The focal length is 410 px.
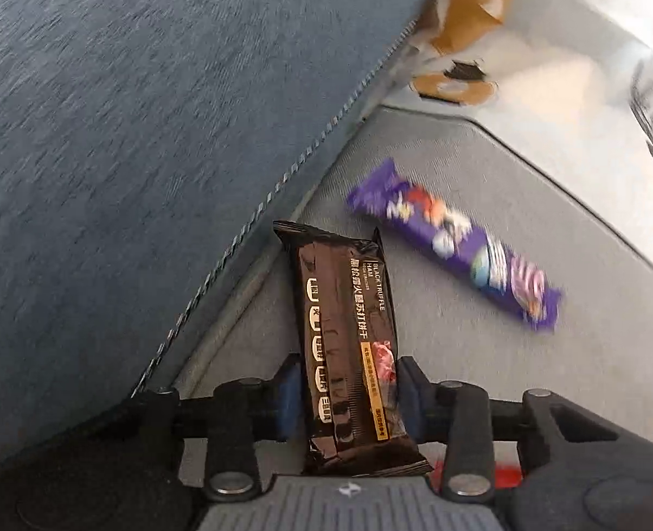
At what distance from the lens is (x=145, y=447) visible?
0.068 m

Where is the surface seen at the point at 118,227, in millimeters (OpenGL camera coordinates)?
(-43, 8, -76)

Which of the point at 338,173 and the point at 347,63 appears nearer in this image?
the point at 347,63

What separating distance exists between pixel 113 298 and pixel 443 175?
0.183 metres

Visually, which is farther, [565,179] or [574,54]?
[574,54]

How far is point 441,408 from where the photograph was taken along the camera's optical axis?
0.096 metres

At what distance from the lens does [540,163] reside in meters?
0.228

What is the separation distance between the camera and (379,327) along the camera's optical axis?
0.149m

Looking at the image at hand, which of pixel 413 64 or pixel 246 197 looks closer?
pixel 246 197

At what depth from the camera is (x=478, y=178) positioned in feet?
0.709

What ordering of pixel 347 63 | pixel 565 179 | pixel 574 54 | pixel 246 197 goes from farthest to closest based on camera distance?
1. pixel 574 54
2. pixel 565 179
3. pixel 347 63
4. pixel 246 197

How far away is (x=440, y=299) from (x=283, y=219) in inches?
3.29

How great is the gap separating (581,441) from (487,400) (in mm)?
25

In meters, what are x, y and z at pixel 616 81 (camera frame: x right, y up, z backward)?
(0.254, 0.165, -0.260)

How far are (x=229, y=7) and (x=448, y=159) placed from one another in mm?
169

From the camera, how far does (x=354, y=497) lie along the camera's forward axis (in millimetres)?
58

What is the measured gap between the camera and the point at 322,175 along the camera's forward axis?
21.2 centimetres

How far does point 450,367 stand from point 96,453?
0.150 meters

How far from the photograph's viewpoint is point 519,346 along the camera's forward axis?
180mm

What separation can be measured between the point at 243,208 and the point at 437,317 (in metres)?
0.102

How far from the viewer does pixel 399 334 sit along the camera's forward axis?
0.582 ft

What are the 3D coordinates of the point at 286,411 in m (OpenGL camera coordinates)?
(-0.011, -0.039, -0.103)

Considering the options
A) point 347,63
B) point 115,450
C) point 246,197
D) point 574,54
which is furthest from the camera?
point 574,54
